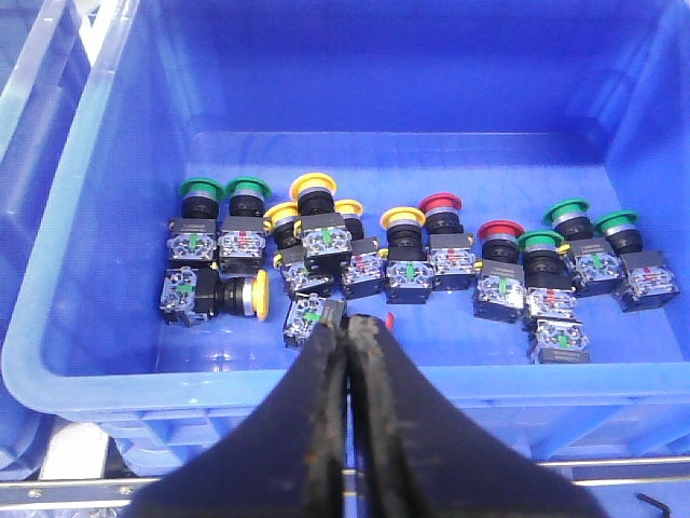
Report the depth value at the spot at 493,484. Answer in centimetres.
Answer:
5.5 cm.
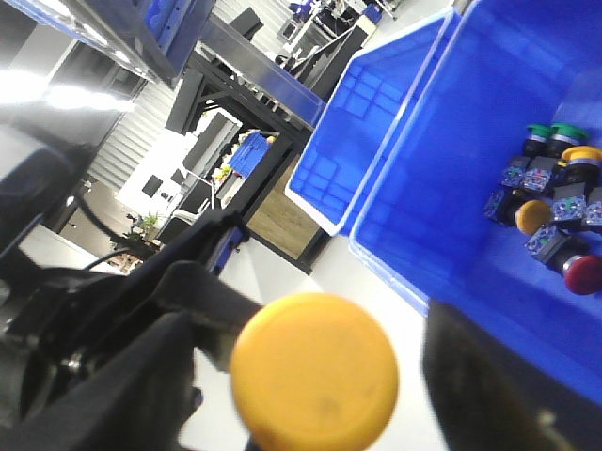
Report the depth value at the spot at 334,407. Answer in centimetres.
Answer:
9.7 cm.
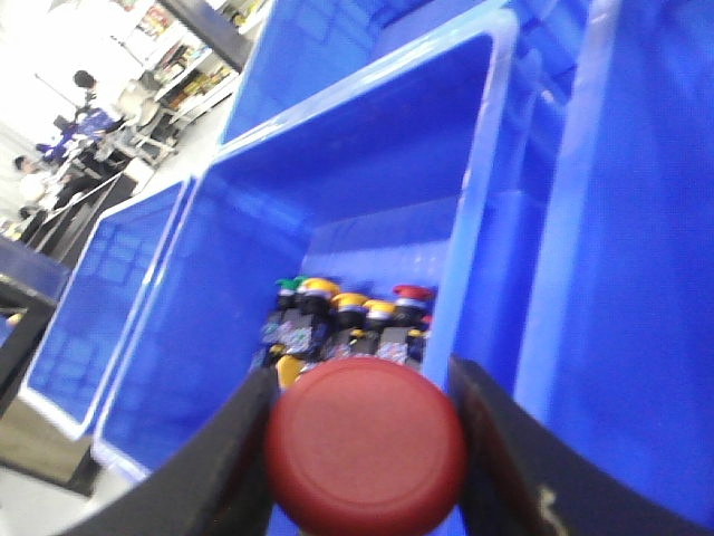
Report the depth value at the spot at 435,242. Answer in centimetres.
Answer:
52.5 cm.
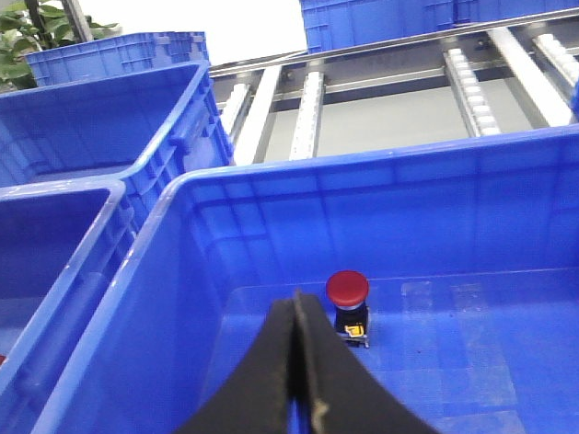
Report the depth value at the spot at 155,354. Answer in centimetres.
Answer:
36.4 cm.
